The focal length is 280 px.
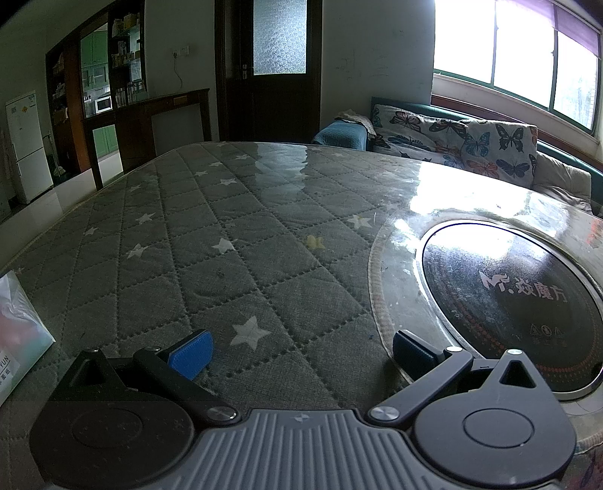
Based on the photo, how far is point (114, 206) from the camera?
324mm

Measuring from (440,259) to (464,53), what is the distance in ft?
9.066

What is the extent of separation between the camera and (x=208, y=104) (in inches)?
77.61

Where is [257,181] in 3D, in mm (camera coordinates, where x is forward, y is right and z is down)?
(367, -62, -114)

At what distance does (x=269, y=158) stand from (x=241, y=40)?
2267mm

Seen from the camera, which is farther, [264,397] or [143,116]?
[143,116]

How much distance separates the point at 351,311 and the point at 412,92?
1983 mm

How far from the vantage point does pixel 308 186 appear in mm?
354

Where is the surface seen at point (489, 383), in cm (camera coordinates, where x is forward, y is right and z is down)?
(6.7, 5.8, 3.6)

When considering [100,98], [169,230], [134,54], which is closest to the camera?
[169,230]

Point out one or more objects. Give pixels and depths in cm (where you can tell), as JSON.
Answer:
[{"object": "dark door", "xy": [273, 68], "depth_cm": 199.4}, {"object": "bright window", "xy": [528, 56]}, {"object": "white fridge", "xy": [26, 147]}, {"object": "white plastic bag", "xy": [16, 332]}, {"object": "grey quilted cover", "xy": [210, 241], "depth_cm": 25.0}, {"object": "cooktop", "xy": [512, 297], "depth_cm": 19.8}]

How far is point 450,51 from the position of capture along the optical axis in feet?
5.651

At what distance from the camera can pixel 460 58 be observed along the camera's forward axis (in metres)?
1.726

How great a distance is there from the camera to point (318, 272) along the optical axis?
8.56 inches

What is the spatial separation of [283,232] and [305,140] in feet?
6.698

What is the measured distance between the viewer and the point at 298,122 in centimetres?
207.8

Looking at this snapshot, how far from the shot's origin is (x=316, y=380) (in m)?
0.145

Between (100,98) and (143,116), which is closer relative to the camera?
(143,116)
